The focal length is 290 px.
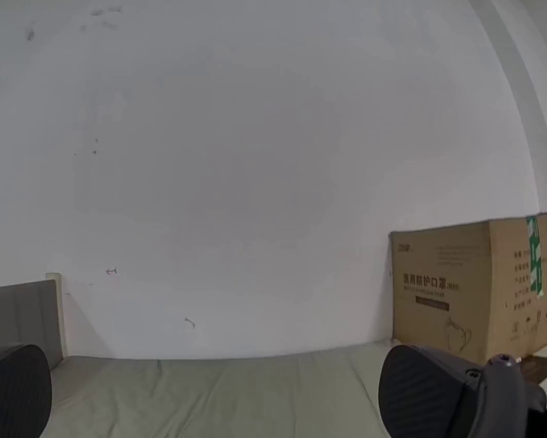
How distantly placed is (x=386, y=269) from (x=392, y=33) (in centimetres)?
136.7

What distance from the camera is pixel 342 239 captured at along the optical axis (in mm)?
1306

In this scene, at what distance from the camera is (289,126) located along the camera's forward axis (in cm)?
131.9

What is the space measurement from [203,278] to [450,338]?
98.8 centimetres

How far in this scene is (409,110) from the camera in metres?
1.45

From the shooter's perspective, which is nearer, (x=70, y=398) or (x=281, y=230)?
(x=70, y=398)

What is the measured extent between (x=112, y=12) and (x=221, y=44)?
2.340 ft

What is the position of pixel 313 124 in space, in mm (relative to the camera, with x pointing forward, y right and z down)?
(1341, 196, -438)

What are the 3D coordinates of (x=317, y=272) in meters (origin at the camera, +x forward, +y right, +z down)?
(1.269, 0.196, 0.230)

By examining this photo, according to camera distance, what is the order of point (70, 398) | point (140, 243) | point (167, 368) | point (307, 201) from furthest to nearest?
1. point (307, 201)
2. point (140, 243)
3. point (167, 368)
4. point (70, 398)

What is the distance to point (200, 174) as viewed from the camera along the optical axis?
48.09 inches

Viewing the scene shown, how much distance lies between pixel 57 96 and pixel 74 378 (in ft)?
4.36

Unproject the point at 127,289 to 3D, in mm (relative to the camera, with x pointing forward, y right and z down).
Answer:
(1110, -603, 305)

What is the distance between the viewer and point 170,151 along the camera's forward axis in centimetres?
120.8

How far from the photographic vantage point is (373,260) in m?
1.32

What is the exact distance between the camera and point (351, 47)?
56.65 inches

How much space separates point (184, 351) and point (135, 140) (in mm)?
953

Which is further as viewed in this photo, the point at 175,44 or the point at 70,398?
the point at 175,44

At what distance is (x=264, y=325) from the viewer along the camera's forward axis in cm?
120.1

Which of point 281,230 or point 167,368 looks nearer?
point 167,368

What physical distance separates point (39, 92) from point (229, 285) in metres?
1.41

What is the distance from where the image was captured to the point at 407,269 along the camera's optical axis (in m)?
1.21

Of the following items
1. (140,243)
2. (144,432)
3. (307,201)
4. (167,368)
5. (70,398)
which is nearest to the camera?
(144,432)
